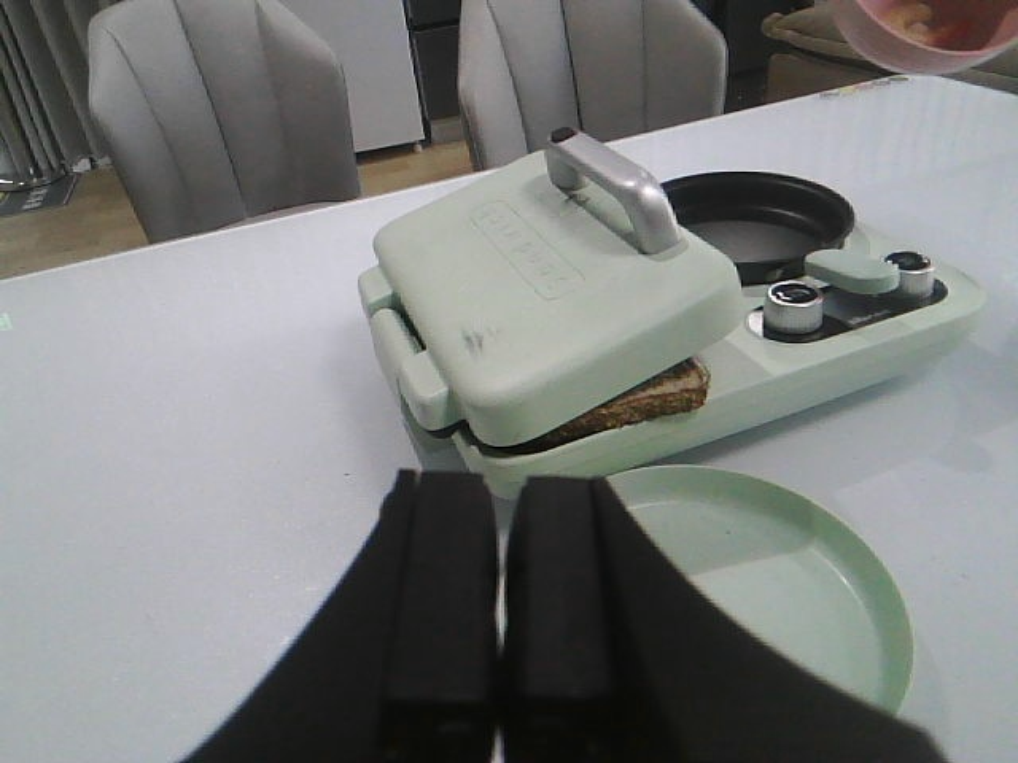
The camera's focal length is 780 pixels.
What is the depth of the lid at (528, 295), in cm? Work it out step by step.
Physical size ≈ 18.5 cm
Opposite edges: (388, 372), (673, 217)
Size in pixels = √((673 - 388)² + (372 - 217)²) = 324 px
Depth = focal length × physical size / size in pixels = 780 × 18.5 / 324 = 44.5 cm
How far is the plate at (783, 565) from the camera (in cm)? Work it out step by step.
Physical size ≈ 15.4 cm
Opposite edges: (646, 468), (912, 661)
Size in pixels = √((912 - 646)² + (661 - 468)²) = 329 px
Depth = focal length × physical size / size in pixels = 780 × 15.4 / 329 = 36.5 cm
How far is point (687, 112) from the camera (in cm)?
139.7
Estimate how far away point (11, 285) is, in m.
0.81
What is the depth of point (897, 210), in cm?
73.0
